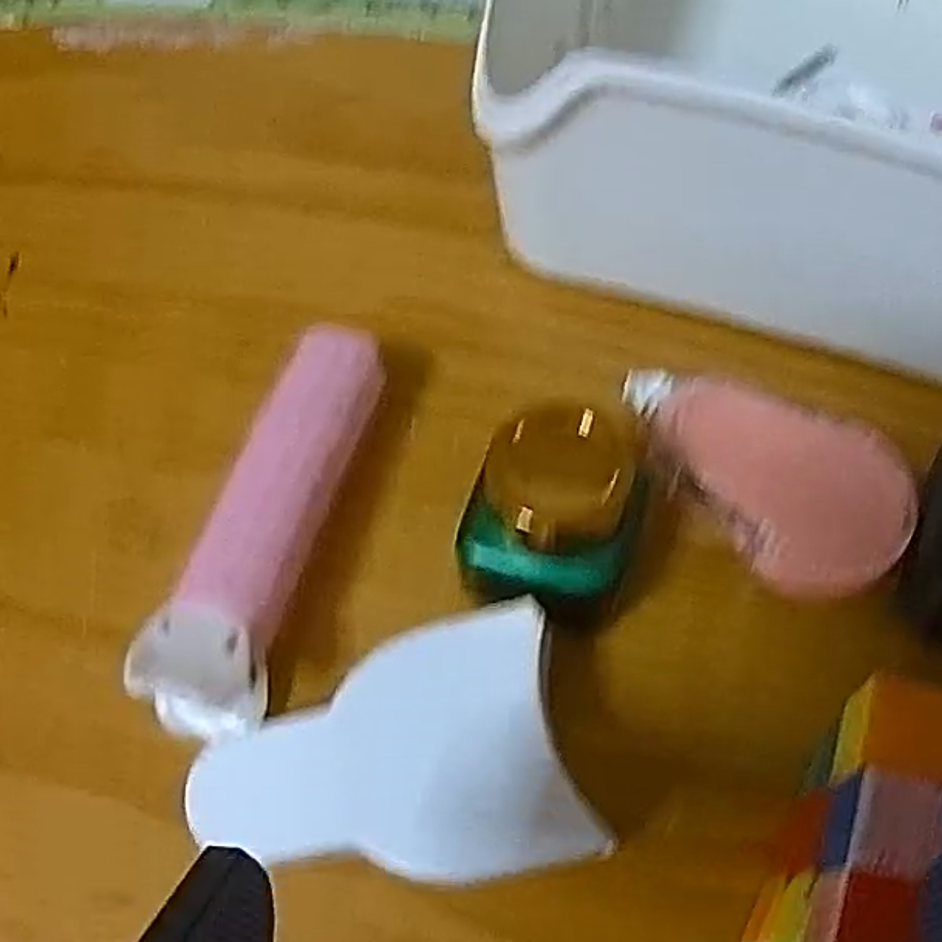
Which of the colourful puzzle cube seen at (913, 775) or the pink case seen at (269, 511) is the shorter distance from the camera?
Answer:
Closer: the colourful puzzle cube
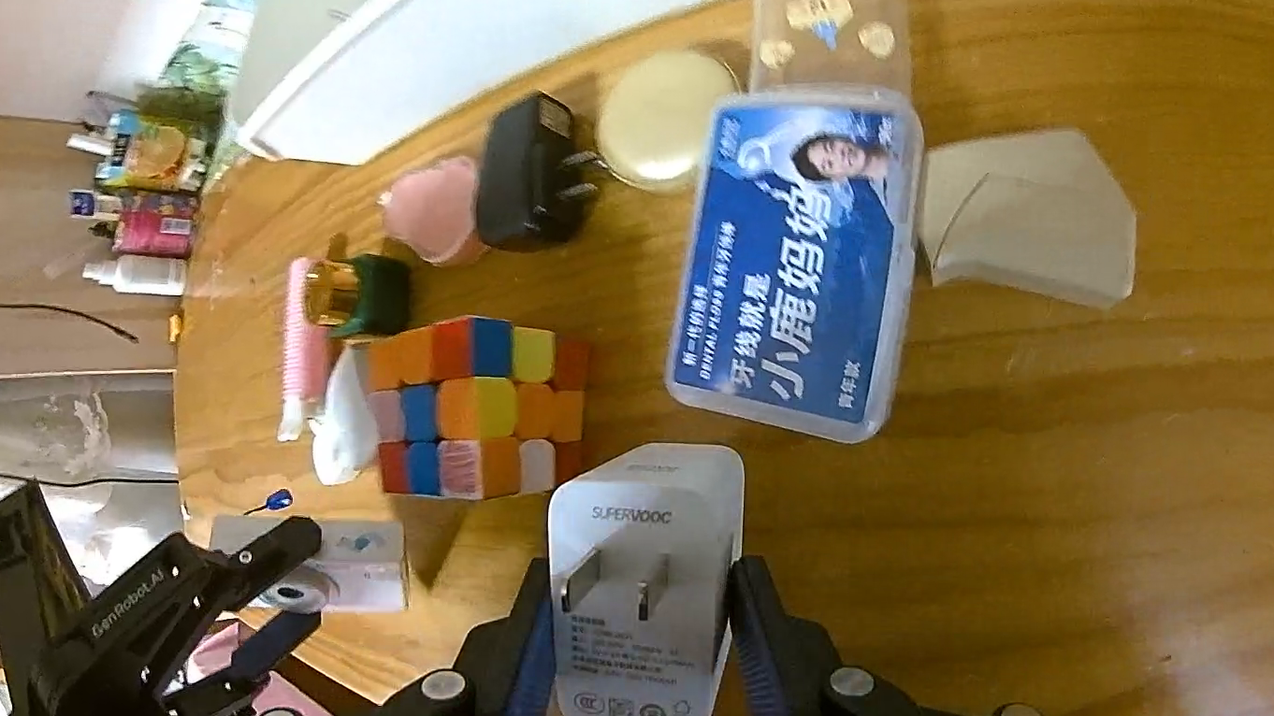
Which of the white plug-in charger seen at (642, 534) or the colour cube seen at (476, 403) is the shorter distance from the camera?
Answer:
Closer: the white plug-in charger
